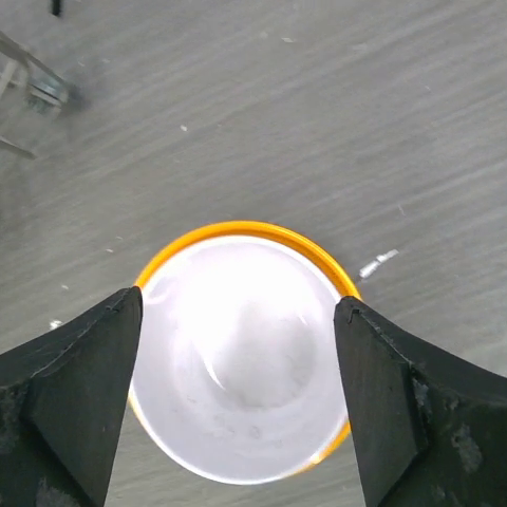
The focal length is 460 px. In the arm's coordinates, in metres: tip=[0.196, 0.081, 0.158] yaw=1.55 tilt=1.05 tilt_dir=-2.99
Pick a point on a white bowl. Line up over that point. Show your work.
White bowl: at (238, 401)
Spot straight below the gripper: (308, 314)
Error right in the image ≈ -0.025 m
Error up in the image ≈ -0.045 m
Image right, in the arm's axes = (cos(yaw), sin(yaw)) = (cos(1.55), sin(1.55)) = (0.021, 1.000)
Image up, in the arm's axes = (-sin(yaw), cos(yaw)) = (-1.000, 0.021)
Move = error right * image right + error up * image up = -0.025 * (0.021, 1.000) + (-0.045) * (-1.000, 0.021) = (0.044, -0.026) m
Target = tip + move = (0.196, 0.081) + (0.044, -0.026) = (0.240, 0.055) m
Distance to move = sqrt(0.044^2 + (-0.026)^2) = 0.051 m
Lined up before the move (within 0.02 m)? 0.051 >= 0.02, so no
